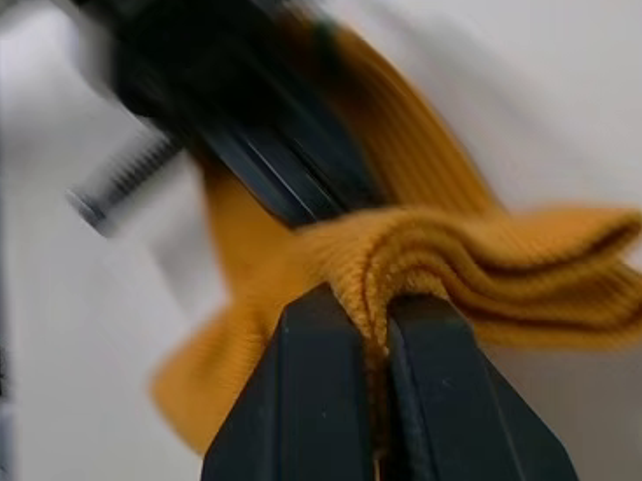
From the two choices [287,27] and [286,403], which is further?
[287,27]

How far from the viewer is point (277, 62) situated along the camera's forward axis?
168 mm

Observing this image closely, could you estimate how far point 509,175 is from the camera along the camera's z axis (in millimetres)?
181

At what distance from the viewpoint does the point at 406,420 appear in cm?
6.7

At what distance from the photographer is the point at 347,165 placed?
15.7 cm

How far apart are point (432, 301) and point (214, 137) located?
9.6 centimetres

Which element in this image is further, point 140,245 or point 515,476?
point 140,245

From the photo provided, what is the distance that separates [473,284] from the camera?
0.101 m

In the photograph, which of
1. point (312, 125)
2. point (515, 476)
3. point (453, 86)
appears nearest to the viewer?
point (515, 476)

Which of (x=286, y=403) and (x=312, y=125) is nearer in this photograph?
(x=286, y=403)

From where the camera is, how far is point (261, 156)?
0.526ft

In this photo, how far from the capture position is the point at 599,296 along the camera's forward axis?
0.384ft

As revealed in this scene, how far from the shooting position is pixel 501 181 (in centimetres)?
18.1

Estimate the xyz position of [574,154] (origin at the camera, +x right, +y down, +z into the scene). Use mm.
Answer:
(65, -22, 176)

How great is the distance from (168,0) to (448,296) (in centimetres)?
10.3

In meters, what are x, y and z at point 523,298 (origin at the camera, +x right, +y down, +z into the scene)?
(0.032, 0.009, 0.108)

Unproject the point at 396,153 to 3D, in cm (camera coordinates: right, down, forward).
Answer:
(1.9, -2.3, 17.9)

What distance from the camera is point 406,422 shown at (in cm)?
6.7

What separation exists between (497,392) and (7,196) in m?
0.275

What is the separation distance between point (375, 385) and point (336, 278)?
1.7 centimetres

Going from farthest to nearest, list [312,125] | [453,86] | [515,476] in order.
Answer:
1. [453,86]
2. [312,125]
3. [515,476]
